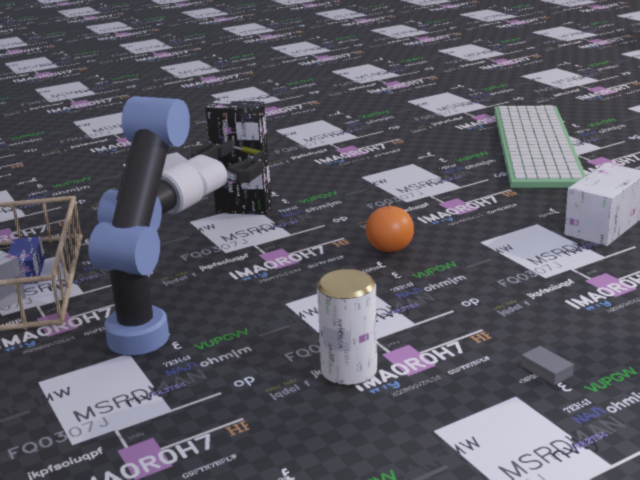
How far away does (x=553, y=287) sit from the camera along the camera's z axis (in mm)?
1248

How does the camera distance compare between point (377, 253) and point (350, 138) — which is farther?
point (350, 138)

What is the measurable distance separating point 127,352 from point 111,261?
0.12m

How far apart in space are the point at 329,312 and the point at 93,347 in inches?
13.18

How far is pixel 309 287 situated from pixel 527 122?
0.77m

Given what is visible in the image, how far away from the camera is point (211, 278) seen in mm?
1318

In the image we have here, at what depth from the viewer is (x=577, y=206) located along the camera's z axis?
1364 millimetres

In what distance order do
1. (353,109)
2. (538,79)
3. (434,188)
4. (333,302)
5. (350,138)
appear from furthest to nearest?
(538,79) → (353,109) → (350,138) → (434,188) → (333,302)

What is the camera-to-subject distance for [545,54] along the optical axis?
2390 millimetres

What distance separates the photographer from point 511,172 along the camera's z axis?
5.261 ft

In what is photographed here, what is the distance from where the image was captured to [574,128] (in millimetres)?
1845

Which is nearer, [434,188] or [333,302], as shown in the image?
[333,302]

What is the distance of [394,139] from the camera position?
72.17 inches

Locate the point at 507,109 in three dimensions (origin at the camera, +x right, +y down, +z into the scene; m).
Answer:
(0.395, -0.275, 1.923)

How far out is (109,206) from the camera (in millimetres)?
1214

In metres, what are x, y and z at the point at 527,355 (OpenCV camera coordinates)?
(0.243, 0.135, 1.068)

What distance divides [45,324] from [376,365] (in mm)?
453
